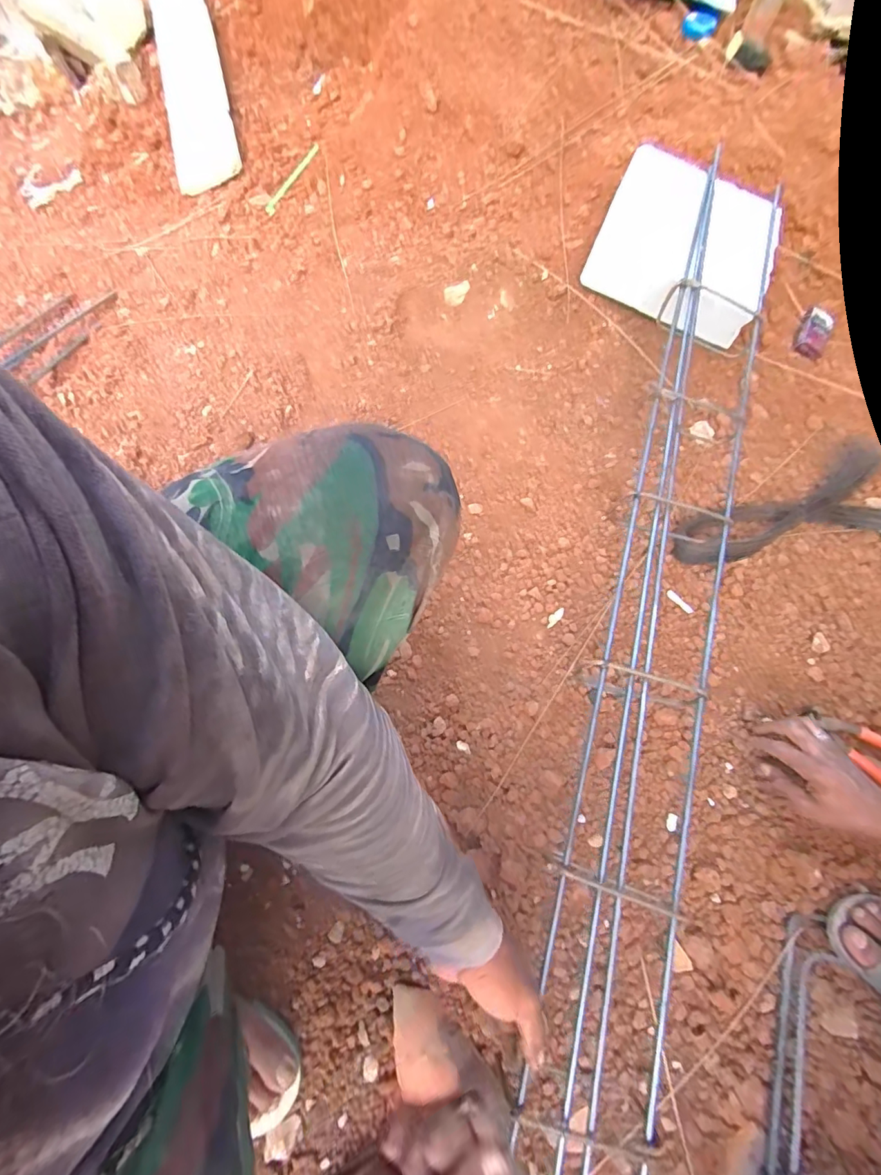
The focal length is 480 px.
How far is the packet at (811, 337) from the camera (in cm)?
92.6
